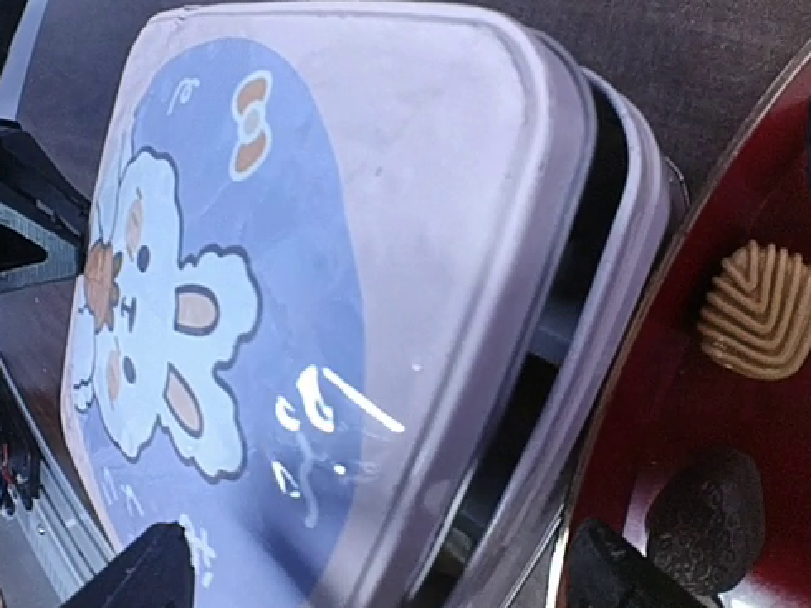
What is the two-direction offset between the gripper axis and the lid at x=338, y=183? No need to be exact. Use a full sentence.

The in-plane displacement from the gripper axis to the lid at x=338, y=183 amounts to 1 cm left and 6 cm up.

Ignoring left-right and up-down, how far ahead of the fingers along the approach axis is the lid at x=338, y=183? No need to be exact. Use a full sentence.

The along-axis distance from the fingertips to the lid at x=338, y=183 works out to 3 cm.

